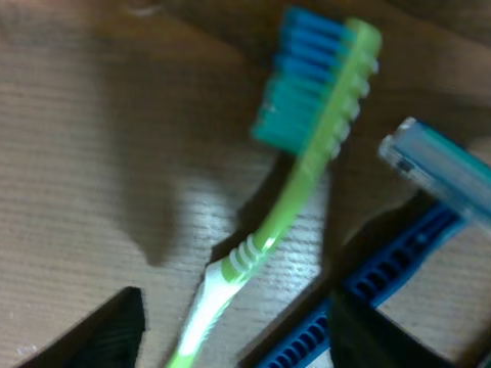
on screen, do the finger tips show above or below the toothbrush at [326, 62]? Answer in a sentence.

In the image, the finger tips are below the toothbrush at [326, 62].

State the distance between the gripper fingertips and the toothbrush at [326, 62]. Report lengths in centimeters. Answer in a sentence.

The separation between the fingertips and the toothbrush at [326, 62] measures 6.8 cm.

